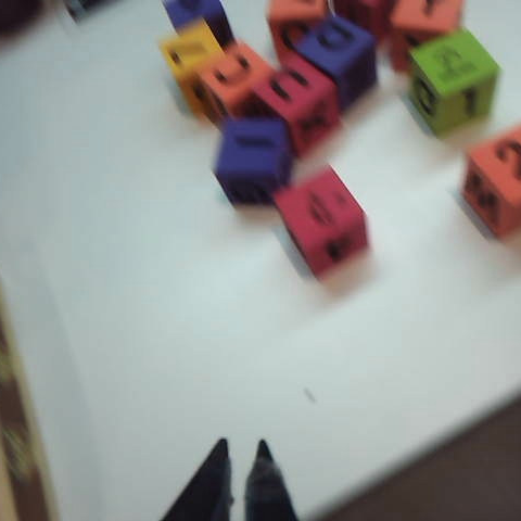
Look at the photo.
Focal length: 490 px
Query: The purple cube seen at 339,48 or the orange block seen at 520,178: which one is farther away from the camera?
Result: purple cube
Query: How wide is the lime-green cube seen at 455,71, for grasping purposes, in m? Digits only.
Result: 0.070
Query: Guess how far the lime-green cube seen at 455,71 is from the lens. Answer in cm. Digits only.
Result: 38.3
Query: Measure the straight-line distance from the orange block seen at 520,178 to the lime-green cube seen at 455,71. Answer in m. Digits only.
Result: 0.108
